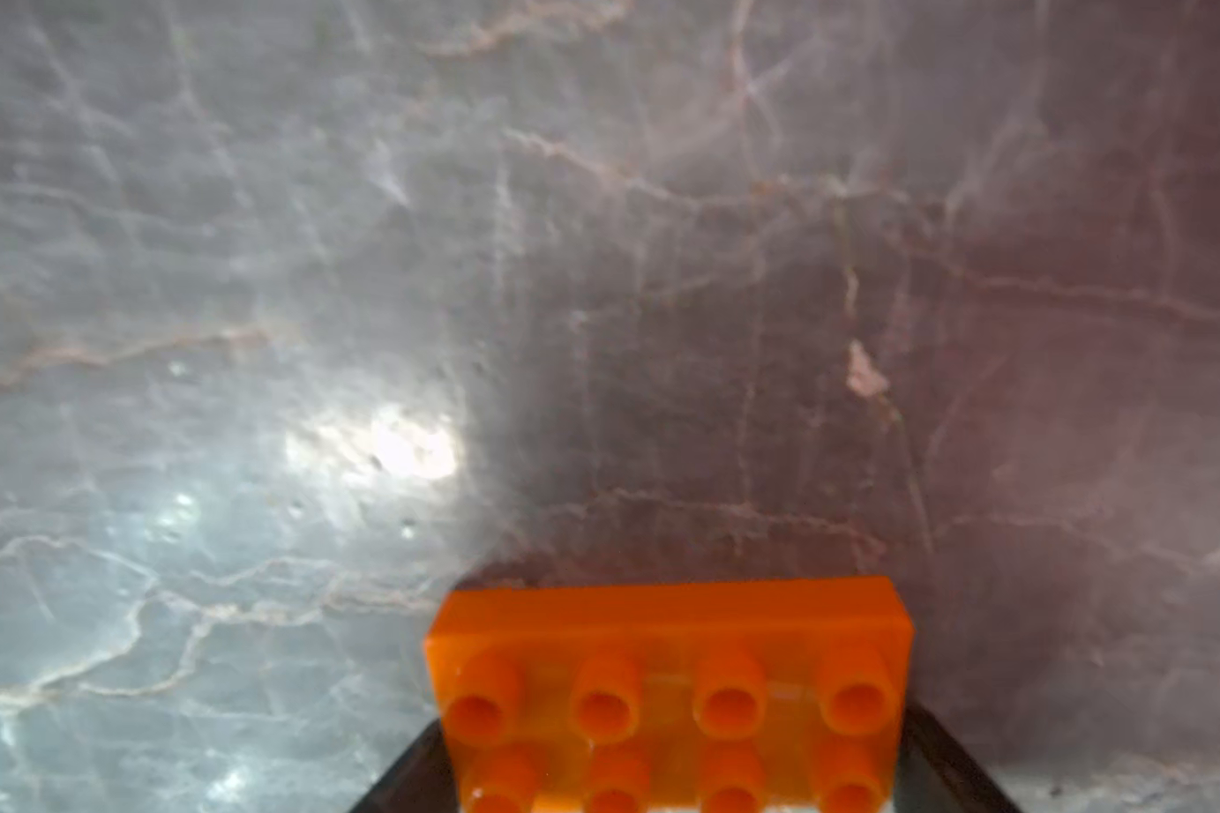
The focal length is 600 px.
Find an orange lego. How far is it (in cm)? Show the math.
Position in the image: (719, 697)
Edges: (441, 715), (902, 699)
Size in pixels = √((902 − 441)² + (715 − 699)²) = 461 px
Actual size ≈ 6.0 cm
Distance = focal length × actual size ÷ size in pixels = 600 × 6.0 ÷ 461 = 7.8 cm
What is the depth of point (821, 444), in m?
0.078
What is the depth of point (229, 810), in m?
0.103
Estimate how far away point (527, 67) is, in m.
0.063
